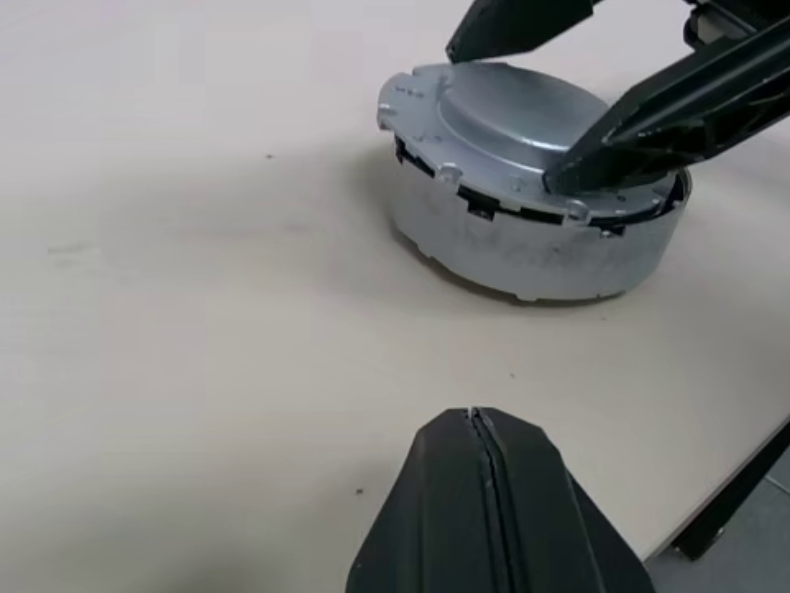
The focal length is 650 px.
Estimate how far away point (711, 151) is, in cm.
16.1
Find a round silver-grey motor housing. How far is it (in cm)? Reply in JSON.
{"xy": [478, 130], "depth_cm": 17.2}
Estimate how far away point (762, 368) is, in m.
0.178
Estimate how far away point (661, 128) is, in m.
0.150
